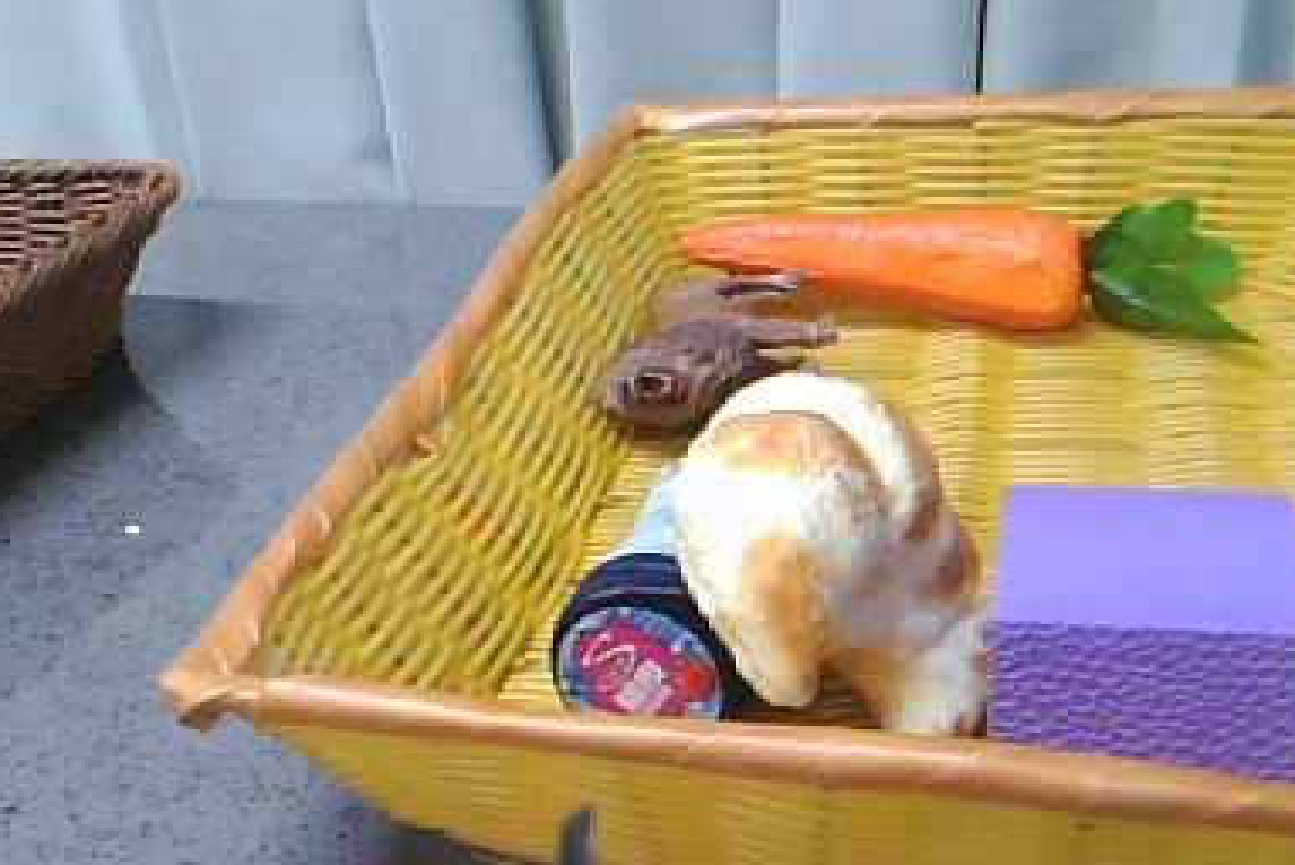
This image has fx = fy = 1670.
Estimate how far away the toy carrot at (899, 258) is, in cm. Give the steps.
Real size ≈ 18.8 cm
Edge pixels: (682, 251), (1234, 270)
Size in pixels = √((1234 − 682)² + (270 − 251)²) = 552 px
Distance from the camera = focal length × real size ÷ size in pixels = 1670 × 18.8 ÷ 552 = 56.9 cm
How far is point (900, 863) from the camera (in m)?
0.33
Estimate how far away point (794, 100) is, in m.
0.62
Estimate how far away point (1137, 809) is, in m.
0.29
